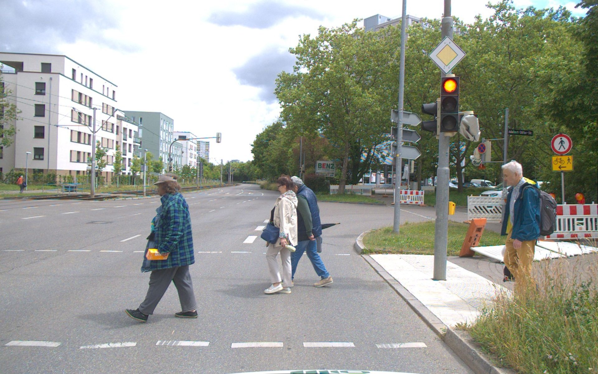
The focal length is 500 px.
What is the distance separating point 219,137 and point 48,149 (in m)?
31.8

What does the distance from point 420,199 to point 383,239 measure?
29359 mm

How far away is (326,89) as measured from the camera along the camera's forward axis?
41825mm

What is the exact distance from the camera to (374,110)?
128 ft

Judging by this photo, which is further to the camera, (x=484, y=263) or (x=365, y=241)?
(x=365, y=241)

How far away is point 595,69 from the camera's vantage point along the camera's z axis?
16202 millimetres

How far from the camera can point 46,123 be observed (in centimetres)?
6996

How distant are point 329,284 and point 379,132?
127ft

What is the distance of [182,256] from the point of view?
17.9 ft

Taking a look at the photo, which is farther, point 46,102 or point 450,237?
point 46,102

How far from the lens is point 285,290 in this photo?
7.02m

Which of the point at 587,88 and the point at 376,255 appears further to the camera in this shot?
the point at 587,88

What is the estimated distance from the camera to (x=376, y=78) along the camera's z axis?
147 feet

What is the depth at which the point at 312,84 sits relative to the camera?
145 ft

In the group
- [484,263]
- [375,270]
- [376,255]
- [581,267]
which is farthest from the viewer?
[376,255]

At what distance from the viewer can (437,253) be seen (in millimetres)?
10960

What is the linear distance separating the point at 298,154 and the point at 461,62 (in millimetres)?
51853

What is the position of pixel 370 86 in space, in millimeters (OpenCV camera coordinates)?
(5848, -8211, 44403)

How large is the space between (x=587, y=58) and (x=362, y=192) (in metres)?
33.0

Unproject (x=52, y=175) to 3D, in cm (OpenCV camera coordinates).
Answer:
(-3274, -113, 6552)

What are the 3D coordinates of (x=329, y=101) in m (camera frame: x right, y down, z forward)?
(2.15, -6.71, 42.78)

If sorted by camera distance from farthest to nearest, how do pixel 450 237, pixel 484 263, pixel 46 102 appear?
pixel 46 102
pixel 450 237
pixel 484 263

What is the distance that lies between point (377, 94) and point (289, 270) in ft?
120
